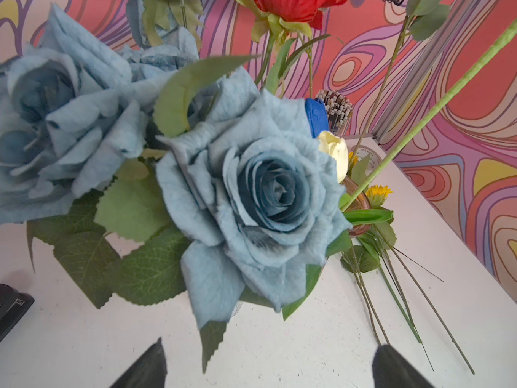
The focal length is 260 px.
How far forward, along the gripper's axis, is the black stapler near <1, 307> from the tips of the jaws? Give it in cm.
About 16.5 centimetres along the axis.
How much lateral travel brings the tool tip in line with the black stapler near <1, 307>? Give it in cm.
32.2 centimetres to the left, more or less.
